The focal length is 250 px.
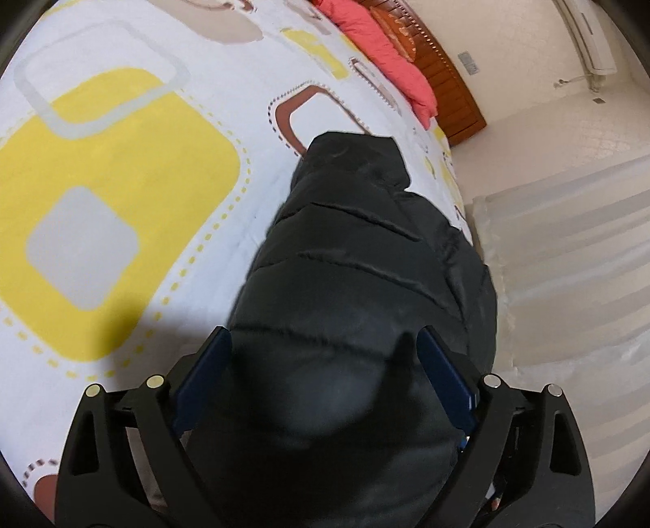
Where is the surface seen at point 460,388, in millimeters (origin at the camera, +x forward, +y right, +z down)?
(69, 46, 42)

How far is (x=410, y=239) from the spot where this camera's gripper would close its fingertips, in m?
0.080

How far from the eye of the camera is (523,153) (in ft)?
3.389

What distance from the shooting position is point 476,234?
100.5 centimetres

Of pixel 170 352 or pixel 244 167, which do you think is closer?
pixel 170 352

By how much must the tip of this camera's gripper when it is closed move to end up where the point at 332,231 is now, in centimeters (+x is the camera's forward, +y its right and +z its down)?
(1.3, 0.5, -5.3)

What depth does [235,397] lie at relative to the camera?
0.099 m

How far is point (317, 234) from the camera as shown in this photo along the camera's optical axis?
14.3cm

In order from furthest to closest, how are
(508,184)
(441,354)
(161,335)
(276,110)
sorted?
1. (508,184)
2. (276,110)
3. (161,335)
4. (441,354)

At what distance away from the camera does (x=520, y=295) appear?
2.365ft

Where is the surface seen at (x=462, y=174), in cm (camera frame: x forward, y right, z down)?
(135.2, 86.1, -55.9)

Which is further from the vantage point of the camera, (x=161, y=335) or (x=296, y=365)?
(x=161, y=335)

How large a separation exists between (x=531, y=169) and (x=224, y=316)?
4.939 ft

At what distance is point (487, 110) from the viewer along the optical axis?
1289 mm

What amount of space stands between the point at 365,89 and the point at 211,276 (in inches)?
25.60

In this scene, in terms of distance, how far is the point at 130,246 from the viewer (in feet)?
0.410

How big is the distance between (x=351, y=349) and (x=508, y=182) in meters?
1.410

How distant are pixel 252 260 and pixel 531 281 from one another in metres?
0.974

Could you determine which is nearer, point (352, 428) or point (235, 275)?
point (352, 428)

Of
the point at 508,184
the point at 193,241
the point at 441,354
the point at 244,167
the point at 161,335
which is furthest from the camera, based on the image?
the point at 508,184

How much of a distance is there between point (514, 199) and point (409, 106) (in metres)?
0.647

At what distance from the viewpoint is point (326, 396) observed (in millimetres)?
101

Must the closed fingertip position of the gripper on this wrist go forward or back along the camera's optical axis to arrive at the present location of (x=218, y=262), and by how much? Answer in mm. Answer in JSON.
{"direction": "forward", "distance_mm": 42}

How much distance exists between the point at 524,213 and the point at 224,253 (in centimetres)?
115.4

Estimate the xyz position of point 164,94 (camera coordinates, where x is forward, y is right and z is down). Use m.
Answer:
(0.154, -0.145, -0.153)

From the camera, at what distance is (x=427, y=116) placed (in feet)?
3.279

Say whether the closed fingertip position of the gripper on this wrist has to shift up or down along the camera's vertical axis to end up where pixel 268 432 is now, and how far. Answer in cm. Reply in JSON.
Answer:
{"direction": "down", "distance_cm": 3.8}
